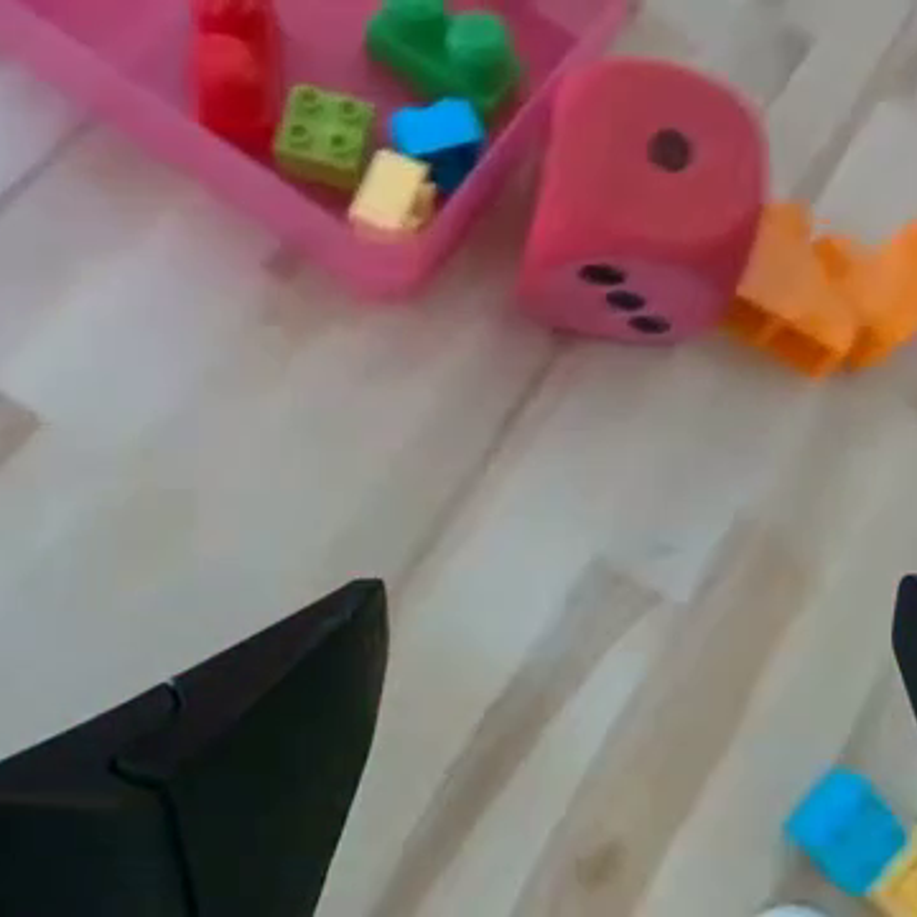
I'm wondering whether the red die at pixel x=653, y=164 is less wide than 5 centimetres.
No
